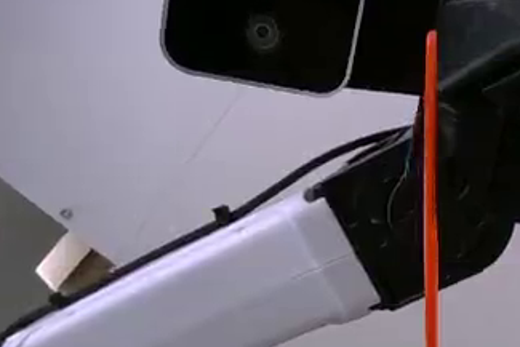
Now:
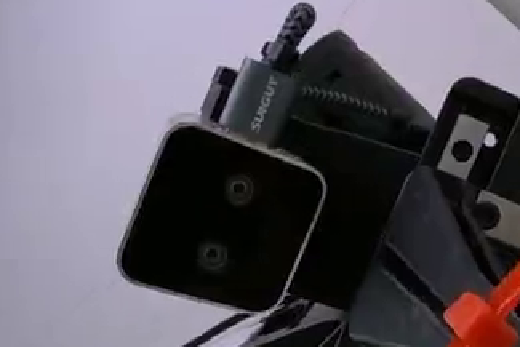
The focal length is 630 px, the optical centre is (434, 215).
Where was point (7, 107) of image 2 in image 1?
out of view
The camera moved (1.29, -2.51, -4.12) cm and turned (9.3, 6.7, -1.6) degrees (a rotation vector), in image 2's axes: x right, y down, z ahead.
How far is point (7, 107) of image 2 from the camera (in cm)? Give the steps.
Match in image 1: out of view, so can't triangulate
Estimated depth ≈ 79.5 cm
